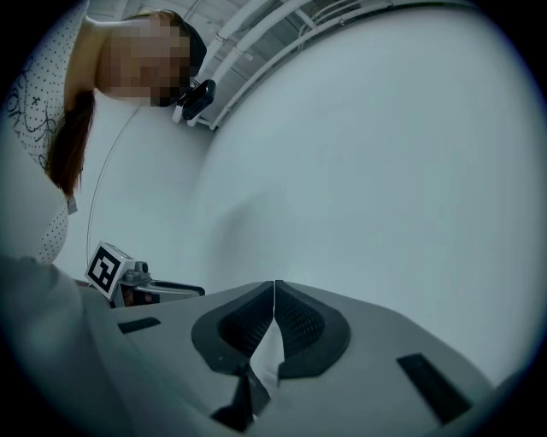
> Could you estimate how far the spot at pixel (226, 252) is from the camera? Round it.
Around 36 cm.
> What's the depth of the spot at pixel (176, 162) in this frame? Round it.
Around 103 cm.
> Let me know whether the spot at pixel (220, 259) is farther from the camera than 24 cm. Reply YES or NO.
YES.
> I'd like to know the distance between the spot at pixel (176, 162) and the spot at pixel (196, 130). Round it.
Around 56 cm.
